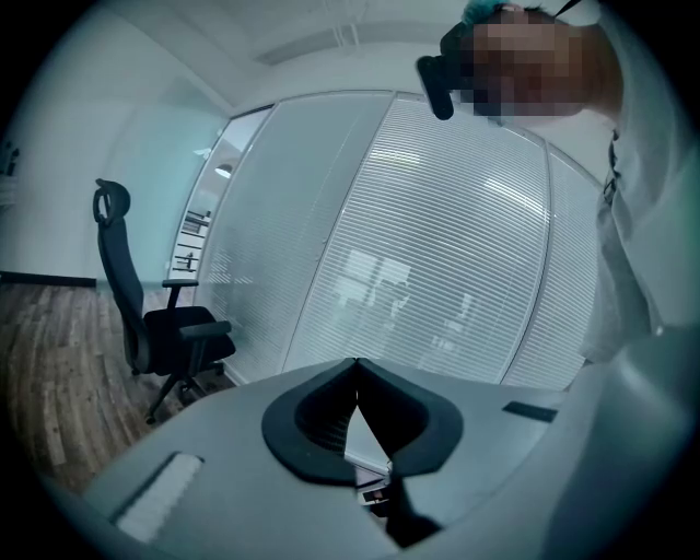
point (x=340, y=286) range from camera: 32.0 in
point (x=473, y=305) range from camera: 25.3 in
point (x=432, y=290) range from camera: 27.4 in
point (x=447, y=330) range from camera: 26.2 in
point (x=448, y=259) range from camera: 26.9 in
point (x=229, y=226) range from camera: 43.2 in
